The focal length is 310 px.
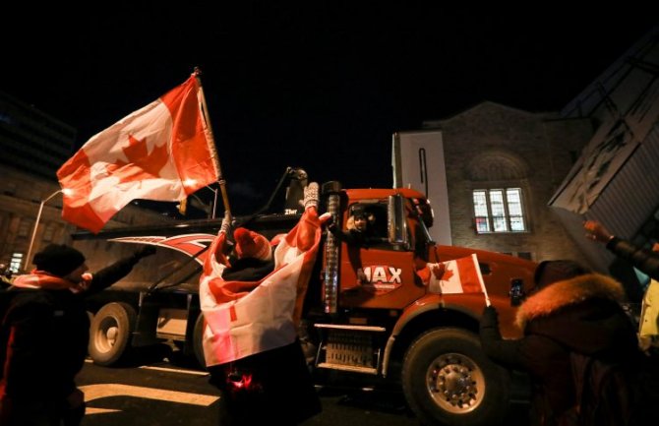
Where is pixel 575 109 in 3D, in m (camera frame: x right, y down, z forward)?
(15.06, -6.31, 19.17)

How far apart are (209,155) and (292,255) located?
2.44 metres

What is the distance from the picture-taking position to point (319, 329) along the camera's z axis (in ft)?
15.9

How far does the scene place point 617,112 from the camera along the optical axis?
42.0 feet

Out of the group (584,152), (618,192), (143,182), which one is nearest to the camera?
(143,182)

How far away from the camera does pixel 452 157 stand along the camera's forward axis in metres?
18.1

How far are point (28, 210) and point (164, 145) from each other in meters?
50.3

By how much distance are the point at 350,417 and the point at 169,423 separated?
2.31 m

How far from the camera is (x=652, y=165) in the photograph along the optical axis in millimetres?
10891

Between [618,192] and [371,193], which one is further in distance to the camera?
[618,192]

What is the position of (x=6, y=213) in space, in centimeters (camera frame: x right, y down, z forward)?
(-3894, 0, 3781)

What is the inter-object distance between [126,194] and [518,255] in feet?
56.8

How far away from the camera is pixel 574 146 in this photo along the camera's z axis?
1709 centimetres

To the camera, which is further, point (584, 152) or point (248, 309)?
point (584, 152)

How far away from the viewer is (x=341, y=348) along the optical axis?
183 inches

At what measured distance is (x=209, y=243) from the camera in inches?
251

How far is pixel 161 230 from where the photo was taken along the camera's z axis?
23.0ft

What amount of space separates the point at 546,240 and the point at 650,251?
16.1 m

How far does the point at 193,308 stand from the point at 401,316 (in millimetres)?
4072

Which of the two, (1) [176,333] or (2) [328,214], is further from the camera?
(1) [176,333]

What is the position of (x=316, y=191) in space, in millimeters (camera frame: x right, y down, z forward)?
(-139, -226, 3273)

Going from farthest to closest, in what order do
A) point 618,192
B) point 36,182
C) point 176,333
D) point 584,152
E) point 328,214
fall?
point 36,182, point 584,152, point 618,192, point 176,333, point 328,214

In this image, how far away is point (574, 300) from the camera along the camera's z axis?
5.75ft
